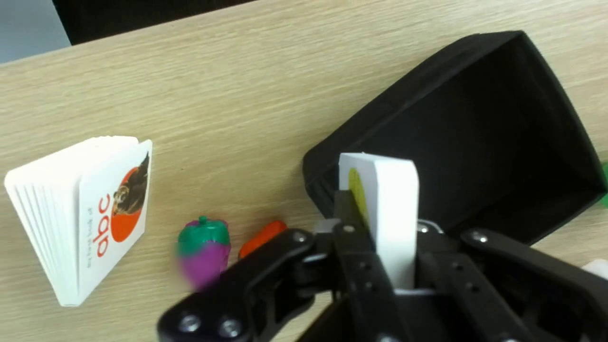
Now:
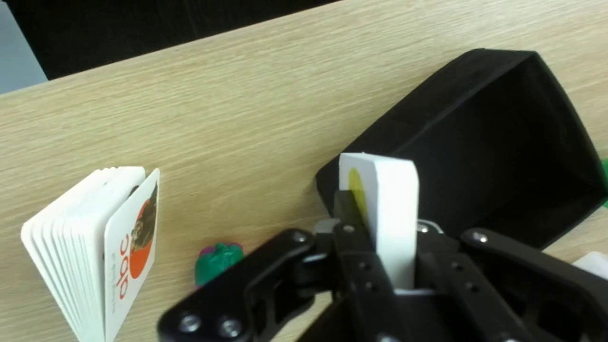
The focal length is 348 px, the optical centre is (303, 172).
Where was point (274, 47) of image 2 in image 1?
[266, 25]
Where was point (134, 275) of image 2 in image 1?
[116, 238]
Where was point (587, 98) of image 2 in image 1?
[593, 92]
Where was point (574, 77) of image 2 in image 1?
[579, 70]
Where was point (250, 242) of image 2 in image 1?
[237, 221]
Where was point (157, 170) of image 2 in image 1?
[150, 141]
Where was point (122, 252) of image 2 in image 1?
[102, 211]
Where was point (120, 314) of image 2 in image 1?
[98, 272]
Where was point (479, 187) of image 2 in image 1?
[473, 181]
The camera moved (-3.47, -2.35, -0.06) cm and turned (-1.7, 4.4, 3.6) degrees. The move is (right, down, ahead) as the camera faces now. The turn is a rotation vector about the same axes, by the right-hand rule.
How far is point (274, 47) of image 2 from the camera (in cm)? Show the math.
Match in image 1: (266, 25)
Lens distortion: small
Without the rotation = (266, 25) rotated by (1.7, -4.4, -3.6) degrees = (228, 14)
Parallax in x = 228 - 274 = -46 px
Pixels from centre = 228 - 303 = -75 px
Depth = (focal length * move right - pixels from centre * move ahead) / parallax = (348 * (-3.47) - (-75) * (-0.06)) / (-46) = (-1207.56 - 4.5) / (-46) = -1212.06 / (-46) = 26.3 cm
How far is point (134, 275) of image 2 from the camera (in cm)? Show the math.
Match in image 1: (116, 238)
Lens distortion: small
Without the rotation = (116, 238) rotated by (1.7, -4.4, -3.6) degrees = (86, 243)
Parallax in x = 86 - 134 = -48 px
Pixels from centre = 86 - 303 = -217 px
Depth = (focal length * move right - pixels from centre * move ahead) / parallax = (348 * (-3.47) - (-217) * (-0.06)) / (-48) = (-1207.56 - 13.02) / (-48) = -1220.58 / (-48) = 25.4 cm
